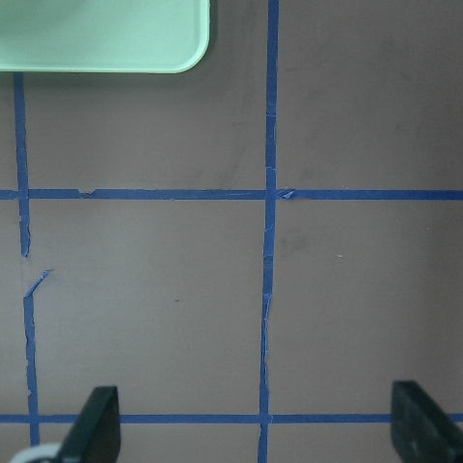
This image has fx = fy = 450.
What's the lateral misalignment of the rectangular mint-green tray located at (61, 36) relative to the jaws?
It's 0.160 m to the left.
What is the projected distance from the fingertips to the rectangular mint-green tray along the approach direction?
0.275 m from the fingertips.
